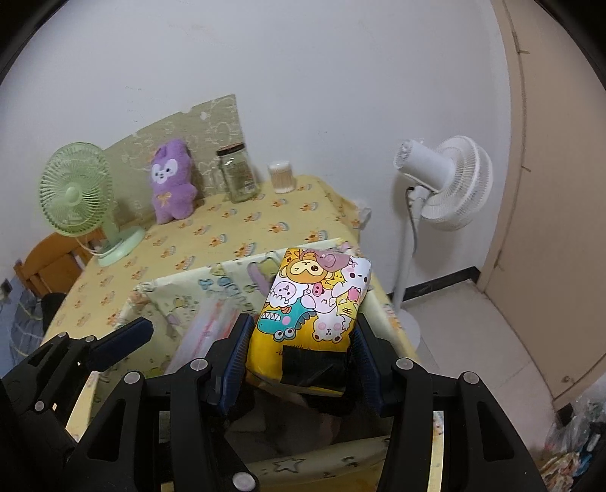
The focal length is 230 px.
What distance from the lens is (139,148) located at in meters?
0.51

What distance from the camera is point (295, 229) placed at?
0.40 metres

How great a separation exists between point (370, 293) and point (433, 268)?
104.5 centimetres

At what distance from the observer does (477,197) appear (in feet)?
1.39

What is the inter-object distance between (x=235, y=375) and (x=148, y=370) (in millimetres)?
136

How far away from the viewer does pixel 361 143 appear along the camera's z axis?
61.1 cm

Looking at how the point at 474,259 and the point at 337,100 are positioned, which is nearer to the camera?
the point at 337,100

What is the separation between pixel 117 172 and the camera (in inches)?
20.56

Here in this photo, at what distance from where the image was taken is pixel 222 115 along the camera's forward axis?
513 millimetres

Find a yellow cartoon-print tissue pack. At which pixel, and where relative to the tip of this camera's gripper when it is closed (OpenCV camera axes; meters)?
(314,306), offset (0.005, -0.015, -0.020)

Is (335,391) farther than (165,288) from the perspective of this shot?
No

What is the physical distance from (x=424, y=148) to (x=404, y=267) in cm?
44.0

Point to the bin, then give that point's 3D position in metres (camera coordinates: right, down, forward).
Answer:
[182,287], at (-0.100, 0.023, 0.178)

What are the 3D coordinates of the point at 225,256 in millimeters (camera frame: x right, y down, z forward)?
(-123, -8, 367)

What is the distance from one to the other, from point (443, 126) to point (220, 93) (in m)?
0.70

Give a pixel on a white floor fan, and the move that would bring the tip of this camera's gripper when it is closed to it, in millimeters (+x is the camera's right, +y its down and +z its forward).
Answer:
(443, 181), offset (371, -243, 375)

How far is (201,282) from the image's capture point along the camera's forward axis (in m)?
0.18

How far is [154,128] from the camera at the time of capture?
19.06 inches

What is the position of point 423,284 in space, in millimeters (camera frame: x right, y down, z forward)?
(621, 120, 1069)

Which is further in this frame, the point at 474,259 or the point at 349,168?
the point at 474,259
